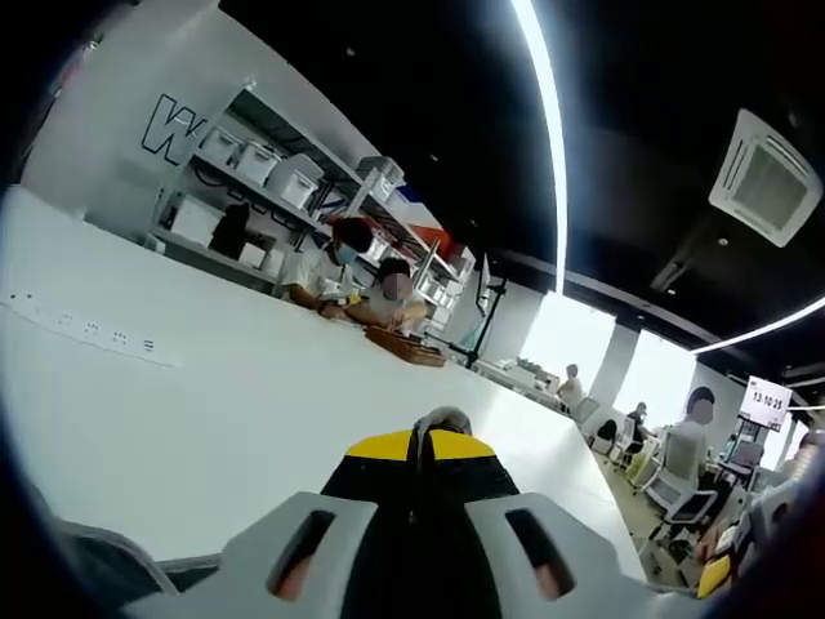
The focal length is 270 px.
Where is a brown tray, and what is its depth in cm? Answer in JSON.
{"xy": [402, 347], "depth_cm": 103.2}
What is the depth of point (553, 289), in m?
5.281
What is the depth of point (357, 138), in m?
2.716
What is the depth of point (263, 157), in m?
1.462
